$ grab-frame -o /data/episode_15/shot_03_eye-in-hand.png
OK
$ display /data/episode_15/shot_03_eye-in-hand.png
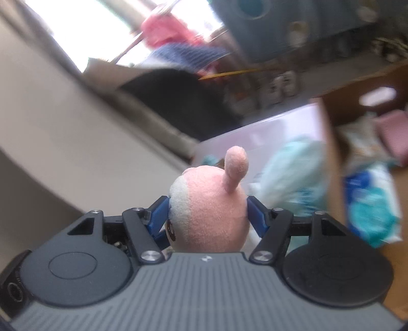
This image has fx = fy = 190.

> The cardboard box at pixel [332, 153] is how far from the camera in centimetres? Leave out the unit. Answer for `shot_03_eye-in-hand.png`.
27.3
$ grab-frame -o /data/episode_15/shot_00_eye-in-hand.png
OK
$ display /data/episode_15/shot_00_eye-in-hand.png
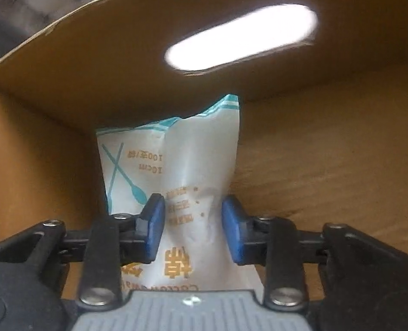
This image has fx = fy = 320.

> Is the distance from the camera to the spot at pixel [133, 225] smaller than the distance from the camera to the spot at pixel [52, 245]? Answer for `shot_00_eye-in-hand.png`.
nope
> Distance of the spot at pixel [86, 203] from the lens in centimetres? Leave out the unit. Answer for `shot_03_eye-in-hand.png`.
44.7
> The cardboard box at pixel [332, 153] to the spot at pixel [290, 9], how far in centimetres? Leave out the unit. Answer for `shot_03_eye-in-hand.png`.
112.4
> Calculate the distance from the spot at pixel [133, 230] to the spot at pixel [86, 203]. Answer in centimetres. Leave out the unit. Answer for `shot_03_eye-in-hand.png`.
49.3
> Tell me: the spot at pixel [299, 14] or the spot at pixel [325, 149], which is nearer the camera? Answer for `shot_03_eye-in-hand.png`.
spot at pixel [325, 149]
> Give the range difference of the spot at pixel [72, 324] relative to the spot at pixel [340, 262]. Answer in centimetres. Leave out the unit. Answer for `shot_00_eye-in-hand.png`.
-2.1
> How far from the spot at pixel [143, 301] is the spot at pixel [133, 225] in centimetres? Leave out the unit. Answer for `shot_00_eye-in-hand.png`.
4.3
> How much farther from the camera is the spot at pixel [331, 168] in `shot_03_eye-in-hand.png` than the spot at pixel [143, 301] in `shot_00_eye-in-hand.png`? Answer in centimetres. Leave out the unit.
19.6
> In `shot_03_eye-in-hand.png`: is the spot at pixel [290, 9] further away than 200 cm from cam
nope
